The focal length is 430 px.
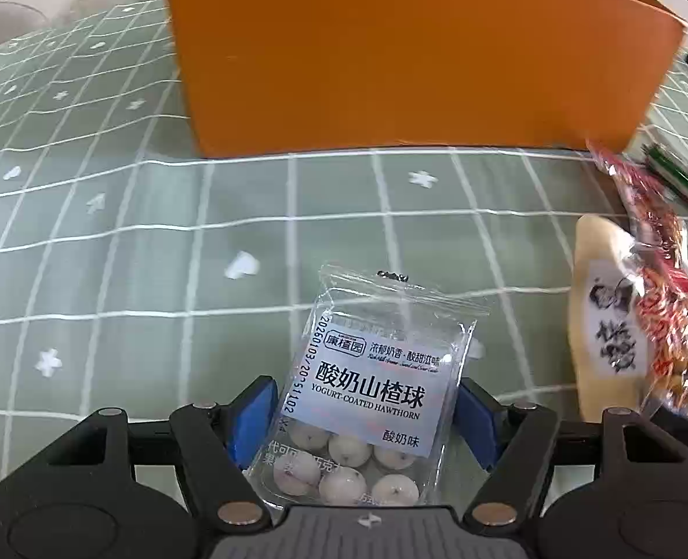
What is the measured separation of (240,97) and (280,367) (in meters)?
0.135

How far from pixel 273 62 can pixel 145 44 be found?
24.1cm

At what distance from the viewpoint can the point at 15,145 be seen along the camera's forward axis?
0.843 feet

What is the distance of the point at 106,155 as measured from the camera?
0.242 metres

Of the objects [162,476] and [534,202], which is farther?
[534,202]

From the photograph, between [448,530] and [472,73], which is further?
[472,73]

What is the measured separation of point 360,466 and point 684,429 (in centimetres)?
11.4

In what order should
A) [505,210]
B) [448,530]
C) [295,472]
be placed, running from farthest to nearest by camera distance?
1. [505,210]
2. [295,472]
3. [448,530]

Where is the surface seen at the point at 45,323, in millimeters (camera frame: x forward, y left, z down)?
(176, 148, 21)

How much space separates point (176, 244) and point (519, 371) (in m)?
0.169

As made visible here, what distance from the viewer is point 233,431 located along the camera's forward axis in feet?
0.333

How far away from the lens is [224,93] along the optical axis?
0.655 feet

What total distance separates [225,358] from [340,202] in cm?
9.8

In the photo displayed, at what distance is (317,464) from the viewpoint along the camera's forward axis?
13.0 centimetres

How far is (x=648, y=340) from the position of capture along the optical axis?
13.4cm

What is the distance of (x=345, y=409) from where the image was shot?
0.445ft

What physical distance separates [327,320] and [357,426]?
3.9 cm

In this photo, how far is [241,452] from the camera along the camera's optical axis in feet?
0.348

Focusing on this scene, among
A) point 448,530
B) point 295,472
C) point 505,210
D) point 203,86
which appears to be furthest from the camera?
point 505,210

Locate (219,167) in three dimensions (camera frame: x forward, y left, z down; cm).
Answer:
(23.3, 7.1, -6.3)

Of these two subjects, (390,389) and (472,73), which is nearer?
(390,389)

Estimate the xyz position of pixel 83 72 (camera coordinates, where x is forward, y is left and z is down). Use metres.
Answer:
(0.313, 0.243, -0.190)

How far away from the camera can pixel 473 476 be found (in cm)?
14.1
